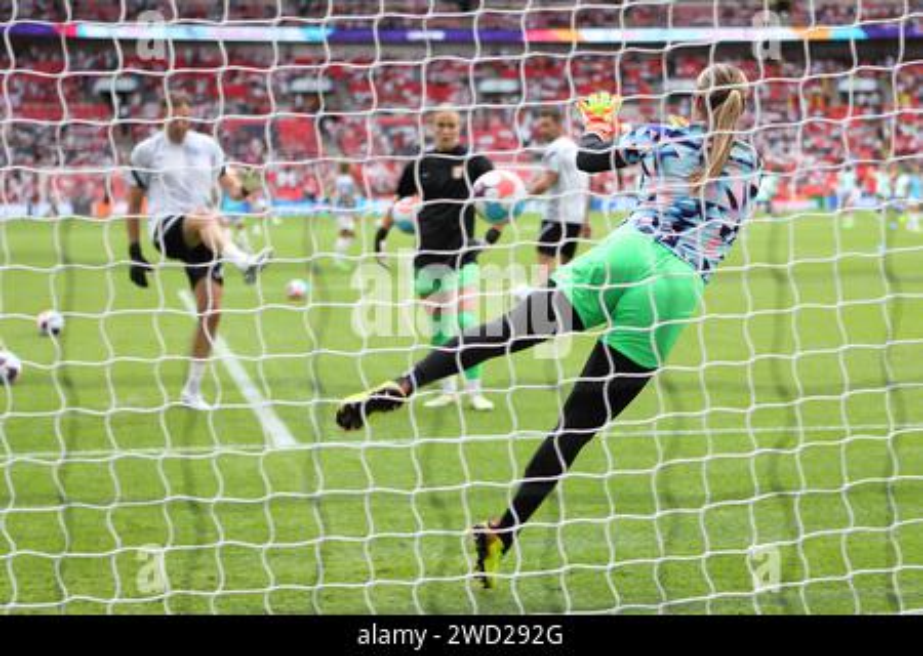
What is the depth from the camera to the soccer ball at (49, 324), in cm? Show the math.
Opposite edges: (36, 322), (65, 322)
Actual span parallel to the image plane ≈ 26.7 cm
Apparent span = 65 − 36 = 29 px
Focal length ≈ 1190 px
Distance from the camera = focal length × actual span / apparent span = 1190 × 26.7 / 29 = 1095.6 cm
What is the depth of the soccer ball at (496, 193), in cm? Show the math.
Opposite edges: (499, 169), (499, 224)
Actual span parallel to the image plane ≈ 31.9 cm
Apparent span = 224 − 169 = 55 px
Distance from the camera = focal length × actual span / apparent span = 1190 × 31.9 / 55 = 690.2 cm
